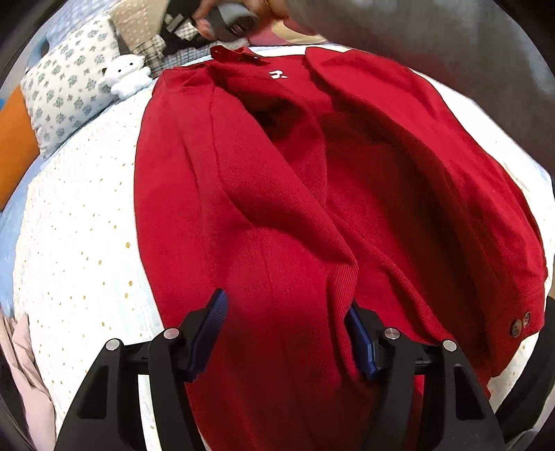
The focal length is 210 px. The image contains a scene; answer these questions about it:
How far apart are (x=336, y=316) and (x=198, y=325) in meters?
0.062

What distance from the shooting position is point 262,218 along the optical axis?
0.114m

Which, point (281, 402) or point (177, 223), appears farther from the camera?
point (177, 223)

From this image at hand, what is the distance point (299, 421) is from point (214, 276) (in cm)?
9.2

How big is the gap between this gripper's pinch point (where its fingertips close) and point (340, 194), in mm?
78

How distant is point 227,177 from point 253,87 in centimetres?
11.3

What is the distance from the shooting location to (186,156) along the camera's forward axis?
5.77 inches

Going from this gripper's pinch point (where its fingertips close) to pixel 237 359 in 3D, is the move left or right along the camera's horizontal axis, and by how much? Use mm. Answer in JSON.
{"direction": "left", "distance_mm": 21}

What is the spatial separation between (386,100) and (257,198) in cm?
22.0

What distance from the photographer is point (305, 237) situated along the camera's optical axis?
0.109 metres

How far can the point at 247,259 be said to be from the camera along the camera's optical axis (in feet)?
0.358

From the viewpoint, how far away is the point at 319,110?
0.179 metres

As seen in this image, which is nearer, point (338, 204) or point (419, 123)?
point (338, 204)

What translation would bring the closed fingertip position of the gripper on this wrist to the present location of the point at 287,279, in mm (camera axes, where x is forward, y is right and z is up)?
(-28, 4, 15)

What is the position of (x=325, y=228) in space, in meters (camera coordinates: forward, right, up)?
(0.107, 0.024, 0.005)

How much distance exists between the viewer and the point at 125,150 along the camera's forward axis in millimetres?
217

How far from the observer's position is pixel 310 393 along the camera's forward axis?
8.6cm

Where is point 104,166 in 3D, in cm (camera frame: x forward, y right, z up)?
(20.8, -24.2, 10.1)

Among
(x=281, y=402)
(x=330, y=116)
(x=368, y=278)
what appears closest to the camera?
(x=281, y=402)

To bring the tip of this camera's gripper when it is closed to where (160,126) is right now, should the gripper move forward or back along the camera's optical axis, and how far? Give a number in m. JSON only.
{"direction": "forward", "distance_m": 0.045}

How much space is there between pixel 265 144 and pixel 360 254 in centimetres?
9.0

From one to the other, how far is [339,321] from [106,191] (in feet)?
0.867

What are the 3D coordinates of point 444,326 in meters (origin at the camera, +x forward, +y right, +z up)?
(0.098, 0.106, -0.057)

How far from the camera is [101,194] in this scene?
18.2cm

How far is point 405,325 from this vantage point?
0.102 meters

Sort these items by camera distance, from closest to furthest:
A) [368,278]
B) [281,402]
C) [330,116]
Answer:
[281,402] < [368,278] < [330,116]

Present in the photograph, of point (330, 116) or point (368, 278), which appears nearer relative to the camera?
point (368, 278)
